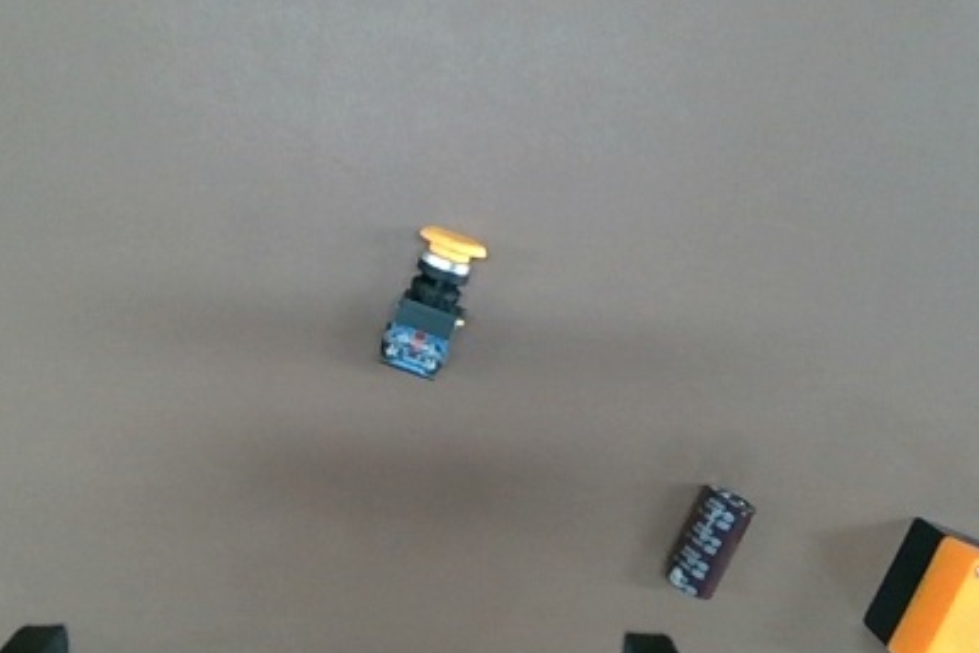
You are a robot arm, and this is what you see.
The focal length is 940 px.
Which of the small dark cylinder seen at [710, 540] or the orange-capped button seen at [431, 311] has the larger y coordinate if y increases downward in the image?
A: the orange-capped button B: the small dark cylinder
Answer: B
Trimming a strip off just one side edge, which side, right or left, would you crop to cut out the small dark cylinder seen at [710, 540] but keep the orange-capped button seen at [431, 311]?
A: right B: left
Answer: A
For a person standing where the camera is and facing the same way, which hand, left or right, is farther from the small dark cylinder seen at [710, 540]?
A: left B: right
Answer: A
